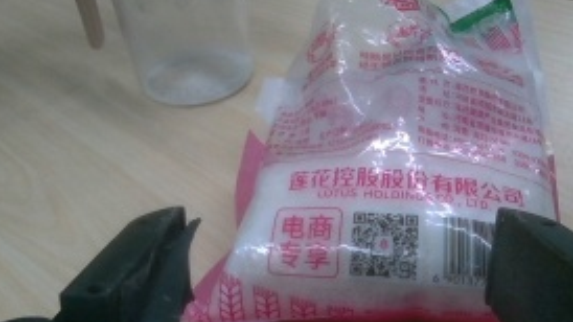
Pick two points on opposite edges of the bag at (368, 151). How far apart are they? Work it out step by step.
True size: about 12.8 cm
Opposite edges: (245, 150), (552, 153)
Size in the image = sqrt((552 - 245)^2 + (153 - 150)^2) = 307 px
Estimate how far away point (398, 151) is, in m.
0.164
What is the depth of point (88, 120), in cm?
29.7
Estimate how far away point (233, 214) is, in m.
0.226
